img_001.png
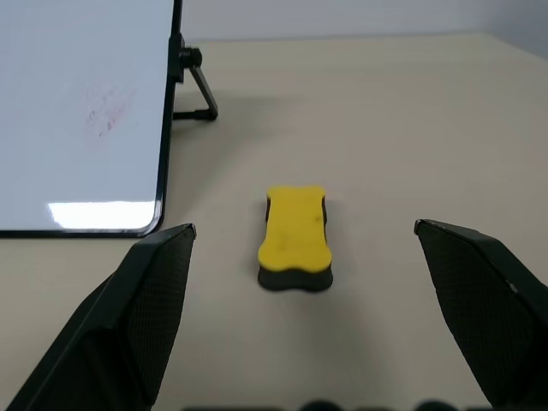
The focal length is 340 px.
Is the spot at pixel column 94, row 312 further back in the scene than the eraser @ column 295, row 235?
no
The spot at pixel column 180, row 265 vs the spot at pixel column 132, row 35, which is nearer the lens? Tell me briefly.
It looks like the spot at pixel column 180, row 265 is nearer.
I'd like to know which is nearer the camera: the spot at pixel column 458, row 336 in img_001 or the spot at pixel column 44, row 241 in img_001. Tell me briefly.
The spot at pixel column 458, row 336 in img_001 is closer.
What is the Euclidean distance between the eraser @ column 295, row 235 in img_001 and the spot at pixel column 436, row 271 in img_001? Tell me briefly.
~0.112 m
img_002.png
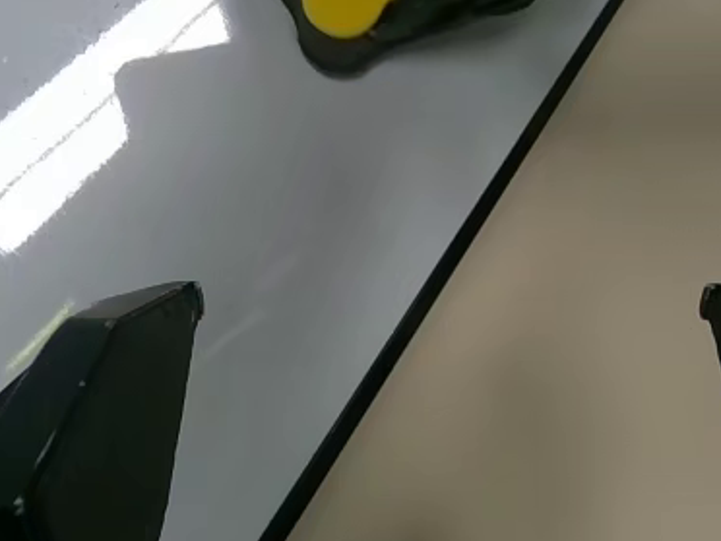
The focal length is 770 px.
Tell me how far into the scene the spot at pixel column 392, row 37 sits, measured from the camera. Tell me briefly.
It's roughly 0.179 m from the lens.
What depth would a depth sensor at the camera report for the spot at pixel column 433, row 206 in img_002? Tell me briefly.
It's roughly 0.202 m from the lens.
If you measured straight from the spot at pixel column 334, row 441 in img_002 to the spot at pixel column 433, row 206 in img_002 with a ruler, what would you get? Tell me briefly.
My estimate is 0.066 m.
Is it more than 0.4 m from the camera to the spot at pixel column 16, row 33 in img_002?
no
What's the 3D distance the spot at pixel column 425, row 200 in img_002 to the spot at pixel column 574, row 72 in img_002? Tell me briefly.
Around 0.074 m.
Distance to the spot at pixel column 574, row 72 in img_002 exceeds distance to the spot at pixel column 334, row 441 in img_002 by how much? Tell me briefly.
The spot at pixel column 574, row 72 in img_002 is 0.058 m farther back.
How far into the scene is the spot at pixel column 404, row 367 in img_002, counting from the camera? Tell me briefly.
Roughly 0.186 m from the viewpoint.
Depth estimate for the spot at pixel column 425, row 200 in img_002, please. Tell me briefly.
I'd estimate 0.201 m.
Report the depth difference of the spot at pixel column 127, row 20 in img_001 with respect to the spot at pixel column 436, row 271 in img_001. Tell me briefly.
Something like 0.170 m.
